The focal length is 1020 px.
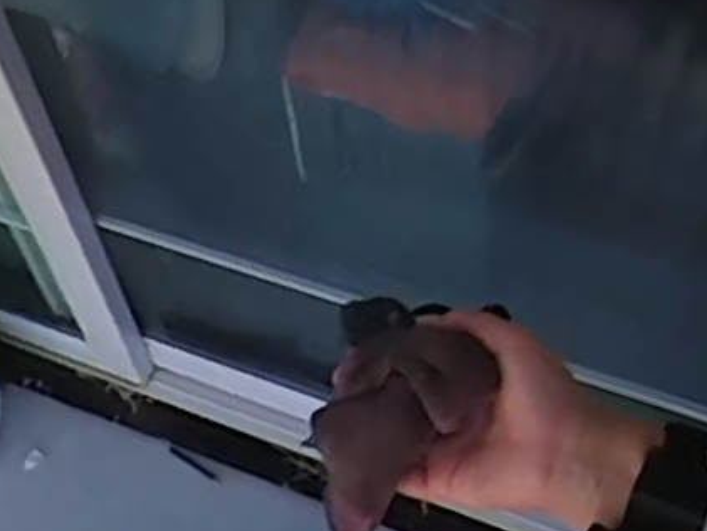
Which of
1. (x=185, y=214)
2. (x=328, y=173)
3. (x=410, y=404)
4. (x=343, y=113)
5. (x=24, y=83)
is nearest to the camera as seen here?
(x=410, y=404)

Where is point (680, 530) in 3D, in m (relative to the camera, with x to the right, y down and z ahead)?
(0.151, 0.122, 0.477)

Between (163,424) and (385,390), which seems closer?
(385,390)

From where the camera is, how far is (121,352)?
1787 millimetres

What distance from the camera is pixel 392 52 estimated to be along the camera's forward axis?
4.813 ft

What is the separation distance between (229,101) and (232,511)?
0.662 m

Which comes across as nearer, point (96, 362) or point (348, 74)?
point (348, 74)

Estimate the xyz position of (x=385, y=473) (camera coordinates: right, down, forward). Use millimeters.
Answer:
(17, 110, 542)

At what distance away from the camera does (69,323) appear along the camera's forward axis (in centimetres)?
179.8

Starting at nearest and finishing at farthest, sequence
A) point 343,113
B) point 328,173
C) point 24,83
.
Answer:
1. point 24,83
2. point 343,113
3. point 328,173

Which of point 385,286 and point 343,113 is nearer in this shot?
point 343,113

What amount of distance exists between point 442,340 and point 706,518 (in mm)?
152

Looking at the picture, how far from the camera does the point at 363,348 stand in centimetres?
56.1

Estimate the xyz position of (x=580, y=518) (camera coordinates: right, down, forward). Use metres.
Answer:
(0.110, 0.123, 0.501)

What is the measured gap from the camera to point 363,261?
198.3 centimetres

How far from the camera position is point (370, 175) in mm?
1695

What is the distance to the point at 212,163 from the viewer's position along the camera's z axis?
177.8 centimetres

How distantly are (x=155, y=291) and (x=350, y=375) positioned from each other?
1.152 meters

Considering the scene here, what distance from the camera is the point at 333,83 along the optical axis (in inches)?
62.99

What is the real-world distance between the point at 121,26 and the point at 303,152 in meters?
0.348

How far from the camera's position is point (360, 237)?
1911 mm

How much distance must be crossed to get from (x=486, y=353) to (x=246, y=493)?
1.211m

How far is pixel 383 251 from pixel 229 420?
43.6cm
